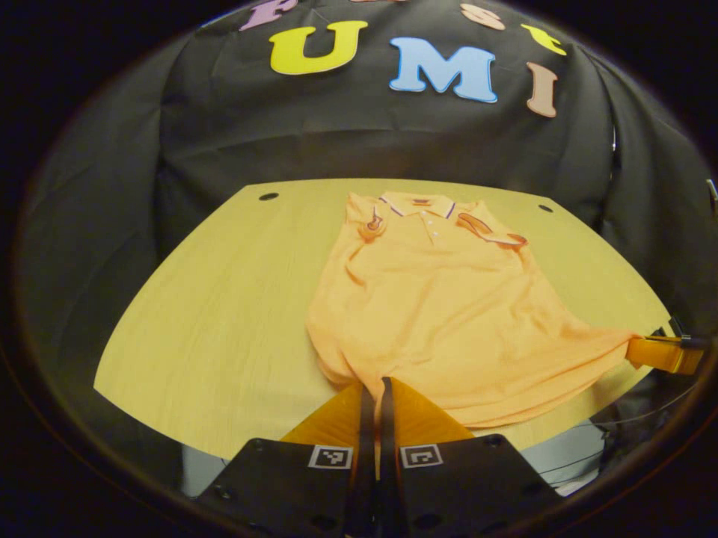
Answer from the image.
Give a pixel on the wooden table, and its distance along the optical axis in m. (218,321), 0.278 m
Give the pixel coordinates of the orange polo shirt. (436,314)
